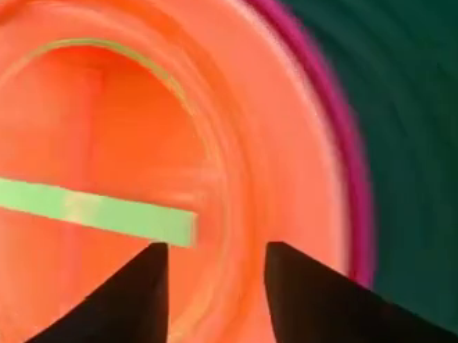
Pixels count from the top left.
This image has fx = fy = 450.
The distance separating the orange plate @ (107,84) from the fingertips is 7.3 cm.
